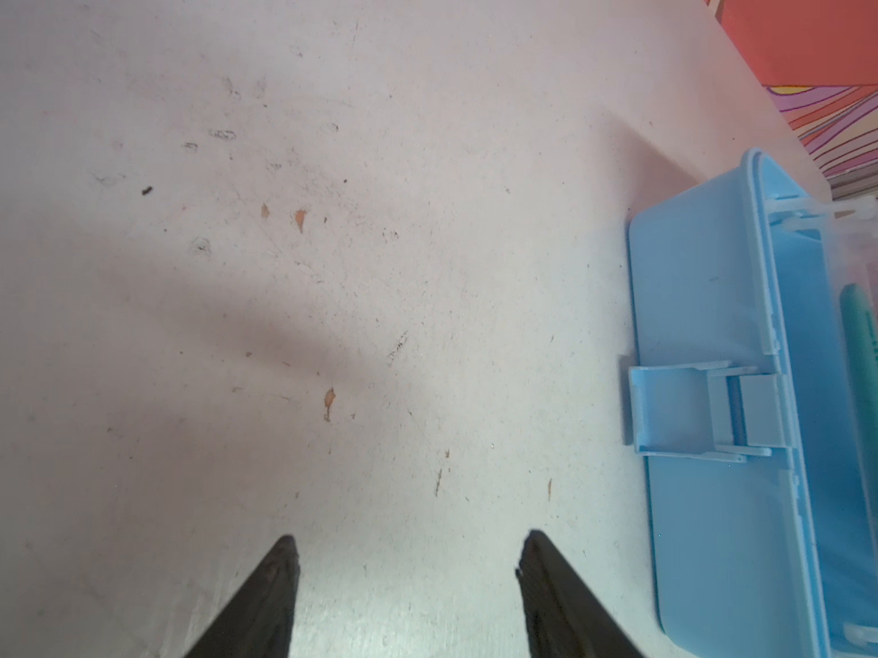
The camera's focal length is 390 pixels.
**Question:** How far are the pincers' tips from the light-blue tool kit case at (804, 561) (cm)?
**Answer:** 18.6

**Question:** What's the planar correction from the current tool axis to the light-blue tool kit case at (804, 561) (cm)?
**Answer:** right 16.9 / down 6.4

